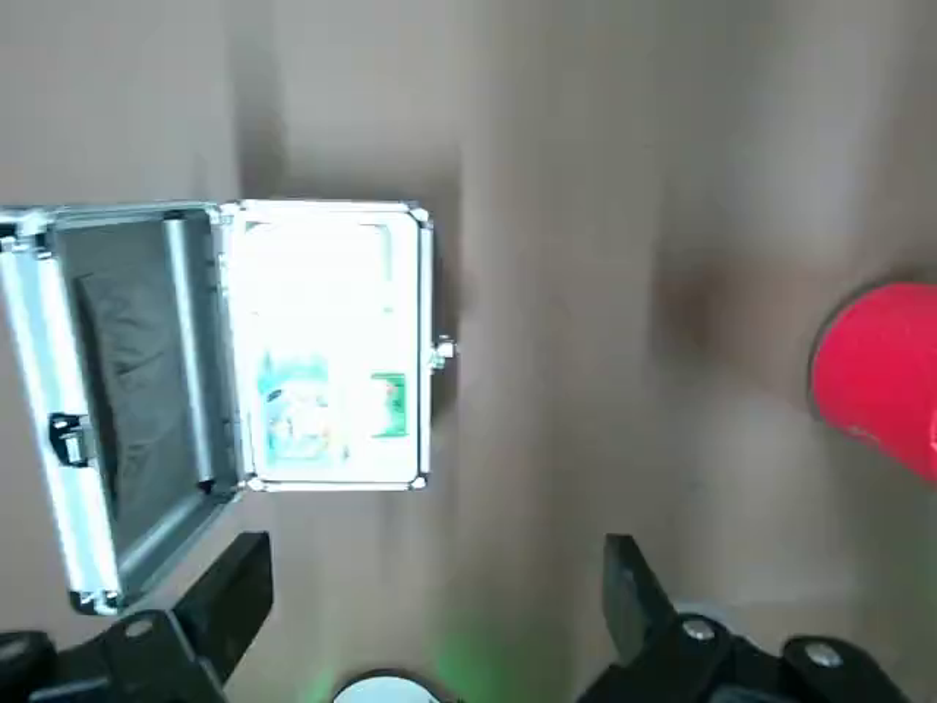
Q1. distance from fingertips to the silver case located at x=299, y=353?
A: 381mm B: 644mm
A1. A

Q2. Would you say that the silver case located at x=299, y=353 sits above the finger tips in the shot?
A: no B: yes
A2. B

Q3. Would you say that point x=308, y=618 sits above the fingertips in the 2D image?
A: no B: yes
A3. A

